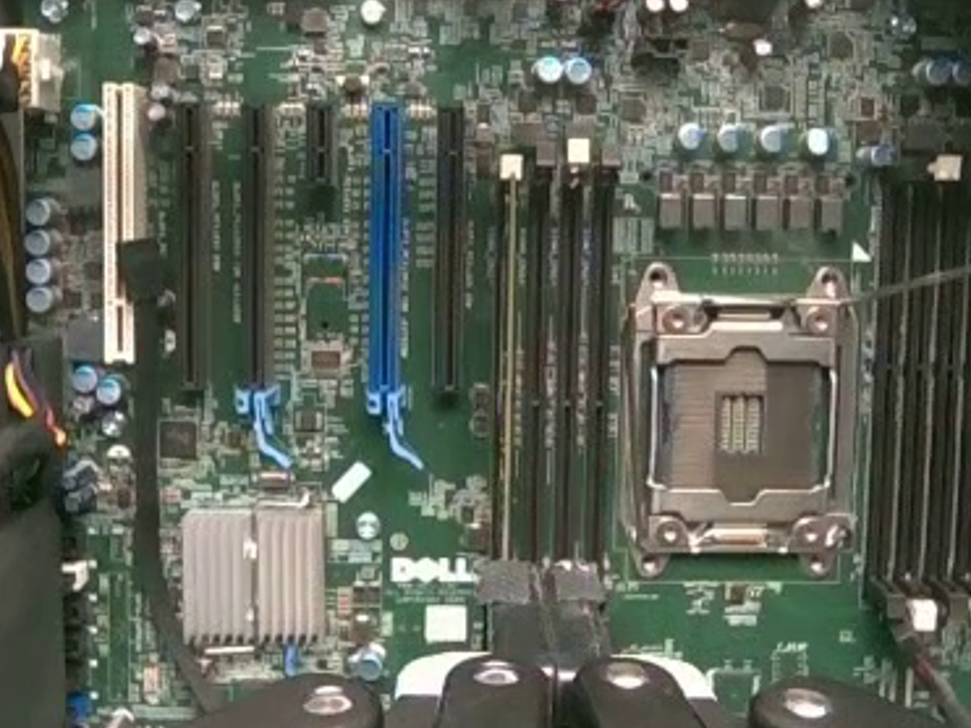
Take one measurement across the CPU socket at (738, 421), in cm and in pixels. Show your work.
Physical size ≈ 8.3 cm
Edge pixels: (734, 551), (742, 297)
Size in the image = sqrt((742 - 734)^2 + (551 - 297)^2) = 254 px
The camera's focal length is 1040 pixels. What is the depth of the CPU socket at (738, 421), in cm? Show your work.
Depth = focal length * physical size / size in the image = 1040 * 8.3 / 254 = 34.0 cm
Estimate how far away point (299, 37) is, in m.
0.327
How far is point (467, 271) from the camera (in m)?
0.333
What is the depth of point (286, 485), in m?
0.334
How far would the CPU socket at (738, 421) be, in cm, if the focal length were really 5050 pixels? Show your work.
Depth = focal length * physical size / size in the image = 5050 * 8.3 / 254 = 165.0 cm
